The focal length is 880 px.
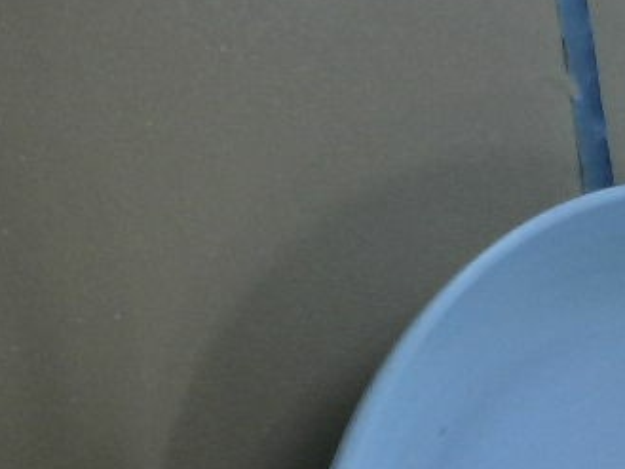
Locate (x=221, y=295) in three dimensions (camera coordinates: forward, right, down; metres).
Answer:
(0.186, -0.019, 0.013)

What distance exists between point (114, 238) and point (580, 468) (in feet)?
0.387

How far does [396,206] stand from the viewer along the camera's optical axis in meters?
0.206

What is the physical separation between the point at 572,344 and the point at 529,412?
20 millimetres

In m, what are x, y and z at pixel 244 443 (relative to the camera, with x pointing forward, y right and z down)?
(0.181, -0.014, 0.043)

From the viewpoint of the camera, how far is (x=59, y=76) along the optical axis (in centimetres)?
18.1

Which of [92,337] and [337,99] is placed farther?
[337,99]

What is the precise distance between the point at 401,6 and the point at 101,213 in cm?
9.1

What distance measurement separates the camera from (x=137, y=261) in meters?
0.180

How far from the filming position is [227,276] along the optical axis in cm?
18.7

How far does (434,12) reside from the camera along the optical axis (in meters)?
0.221

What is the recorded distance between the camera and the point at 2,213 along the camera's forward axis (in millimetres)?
171

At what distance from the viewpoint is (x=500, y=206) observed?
218 mm

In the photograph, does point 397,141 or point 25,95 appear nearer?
point 25,95

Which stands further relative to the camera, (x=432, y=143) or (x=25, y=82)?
(x=432, y=143)

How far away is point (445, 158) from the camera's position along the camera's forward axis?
0.214 metres

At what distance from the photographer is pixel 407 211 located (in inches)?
8.15

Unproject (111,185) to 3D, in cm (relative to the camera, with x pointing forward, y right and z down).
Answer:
(18.1, -4.2, -1.0)

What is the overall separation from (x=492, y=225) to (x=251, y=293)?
6.4 centimetres

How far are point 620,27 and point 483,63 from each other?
0.046 meters

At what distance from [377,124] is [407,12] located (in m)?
0.031
